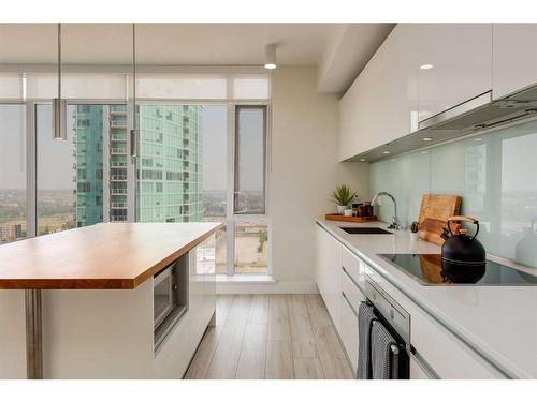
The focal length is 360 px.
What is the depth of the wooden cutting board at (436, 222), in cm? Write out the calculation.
Edge pixels: (439, 193), (439, 245)
True size ≈ 33.1 cm
Size in the image = 245 - 193 = 52 px
Distance = focal length · true size / size in the image = 360 · 33.1 / 52 = 229.2 cm
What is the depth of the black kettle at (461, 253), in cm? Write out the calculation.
Edge pixels: (462, 215), (462, 284)
True size ≈ 29.4 cm
Size in the image = 284 - 215 = 69 px
Distance = focal length · true size / size in the image = 360 · 29.4 / 69 = 153.4 cm
